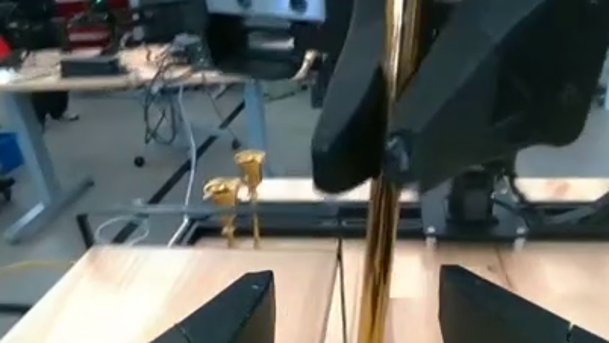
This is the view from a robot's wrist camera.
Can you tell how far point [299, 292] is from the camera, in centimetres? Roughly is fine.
About 31 cm
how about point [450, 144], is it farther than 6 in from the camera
No
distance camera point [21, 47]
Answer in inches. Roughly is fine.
About 96 in
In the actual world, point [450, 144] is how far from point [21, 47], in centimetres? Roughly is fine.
About 279 cm
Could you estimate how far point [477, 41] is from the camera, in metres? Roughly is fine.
About 0.10 m
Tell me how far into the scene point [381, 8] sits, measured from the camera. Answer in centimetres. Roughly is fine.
About 11 cm
